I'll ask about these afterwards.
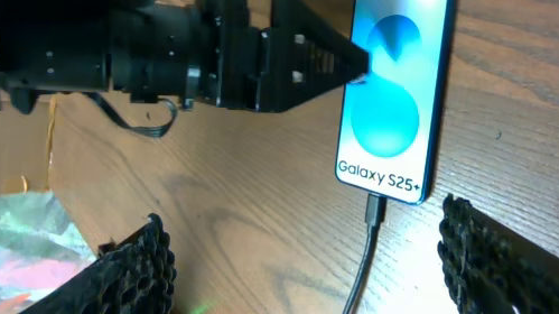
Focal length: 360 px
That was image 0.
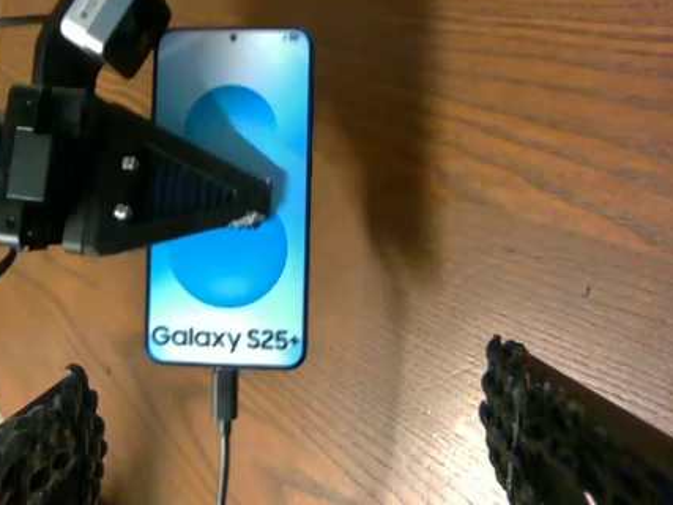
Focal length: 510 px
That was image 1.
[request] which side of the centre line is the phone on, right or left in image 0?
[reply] right
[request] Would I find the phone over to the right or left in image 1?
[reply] left
